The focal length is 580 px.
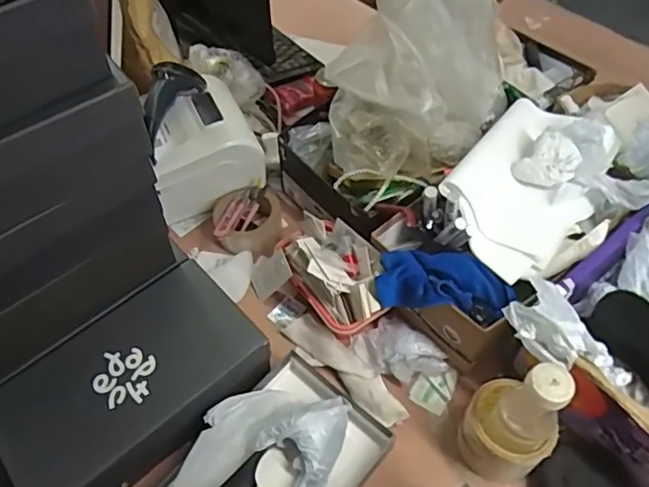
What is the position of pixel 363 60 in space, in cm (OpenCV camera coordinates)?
(4.9, -23.4, 74.5)

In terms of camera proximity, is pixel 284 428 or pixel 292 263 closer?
pixel 284 428

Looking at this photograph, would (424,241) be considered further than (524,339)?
Yes

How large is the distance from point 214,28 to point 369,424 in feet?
2.609

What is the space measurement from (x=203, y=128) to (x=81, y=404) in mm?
405

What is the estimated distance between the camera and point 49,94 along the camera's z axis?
1.550 feet

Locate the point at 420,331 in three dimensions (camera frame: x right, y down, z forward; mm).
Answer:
(121, 111, 746)

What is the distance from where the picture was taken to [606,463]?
67.2cm

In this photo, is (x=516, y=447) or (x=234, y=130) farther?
(x=234, y=130)

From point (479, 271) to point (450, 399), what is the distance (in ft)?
0.526

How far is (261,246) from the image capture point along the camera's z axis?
83.6 cm

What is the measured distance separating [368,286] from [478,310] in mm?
131

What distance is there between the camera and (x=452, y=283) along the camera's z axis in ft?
2.277

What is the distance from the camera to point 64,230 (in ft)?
1.835

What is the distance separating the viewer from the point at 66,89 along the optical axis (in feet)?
1.574

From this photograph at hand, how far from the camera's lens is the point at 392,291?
27.81 inches

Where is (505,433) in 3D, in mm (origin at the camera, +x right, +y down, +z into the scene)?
(187, 198, 625)

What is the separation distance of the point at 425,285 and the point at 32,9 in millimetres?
486

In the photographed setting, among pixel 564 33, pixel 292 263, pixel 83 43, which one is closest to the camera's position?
pixel 83 43

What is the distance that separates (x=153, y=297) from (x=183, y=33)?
0.636m

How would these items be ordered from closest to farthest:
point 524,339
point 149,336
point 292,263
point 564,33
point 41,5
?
point 41,5
point 524,339
point 149,336
point 292,263
point 564,33

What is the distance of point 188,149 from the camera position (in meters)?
0.804

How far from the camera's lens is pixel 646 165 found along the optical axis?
756mm
